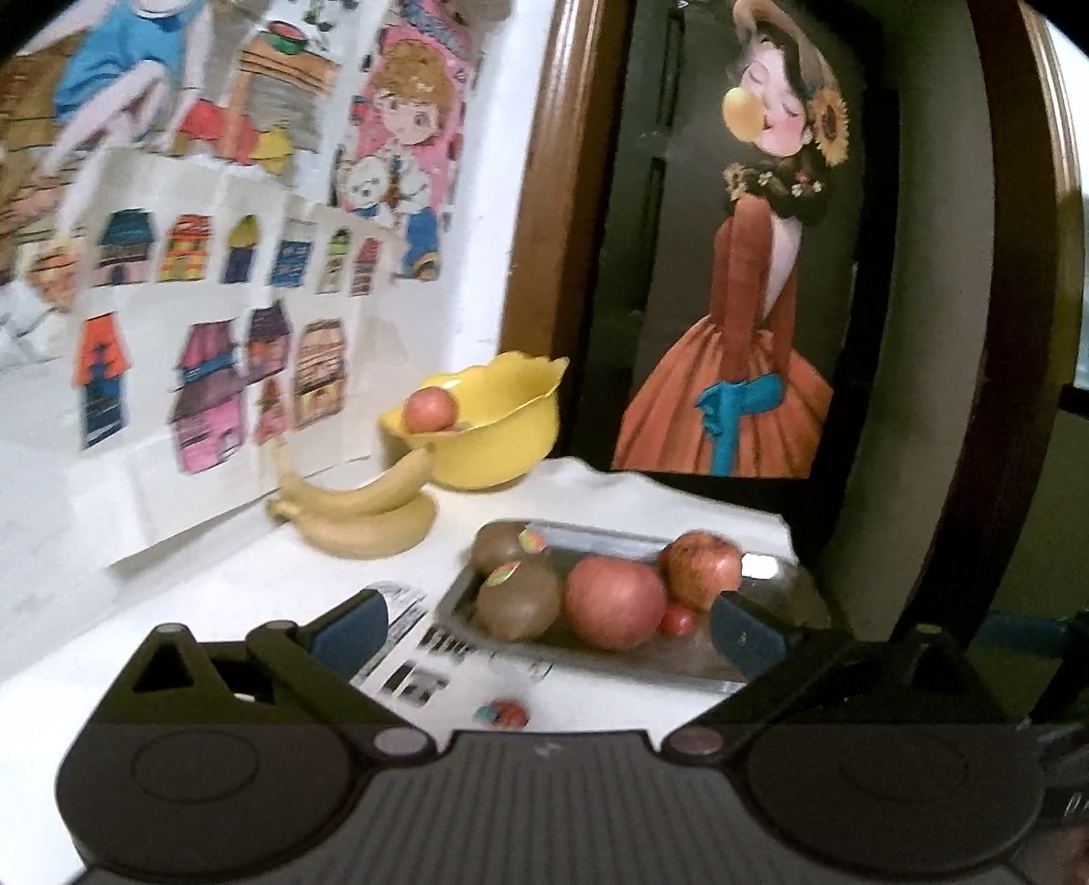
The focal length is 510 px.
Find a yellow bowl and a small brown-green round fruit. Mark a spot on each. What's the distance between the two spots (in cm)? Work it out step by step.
Yellow bowl: at (512, 434), depth ≈ 52.1 cm
Small brown-green round fruit: at (519, 600), depth ≈ 32.1 cm
Gap across the image ≈ 12.3 cm
Depth gap = 52.1 − 32.1 = 20.0 cm
Distance = √(gap across the image² + depth gap²) = √(12.3² + 20.0²) = 23.5 cm
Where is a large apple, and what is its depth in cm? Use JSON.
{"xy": [701, 564], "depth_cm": 37.9}
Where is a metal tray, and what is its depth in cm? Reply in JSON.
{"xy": [773, 582], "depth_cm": 44.5}
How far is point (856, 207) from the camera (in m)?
1.00
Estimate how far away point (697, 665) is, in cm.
32.2
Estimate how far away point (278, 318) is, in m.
0.37
